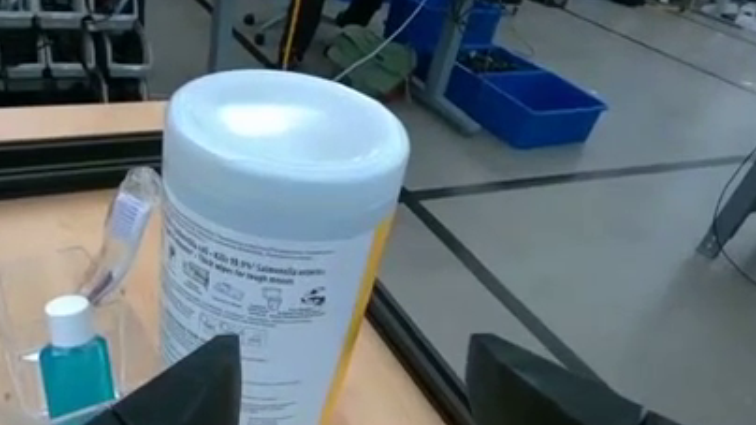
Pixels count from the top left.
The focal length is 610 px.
Turning the photo 90 degrees so its right edge becomes the bottom, would the white cap near x=70, y=309 be below or above the gripper?
Answer: above
If the robot turns its camera a little to the left, does the small teal bottle near x=73, y=360 move toward the middle of the view?
Answer: yes
Which way should the small teal bottle near x=73, y=360 slide to reach the nearer side edge of the photo, right or left?
Answer: left
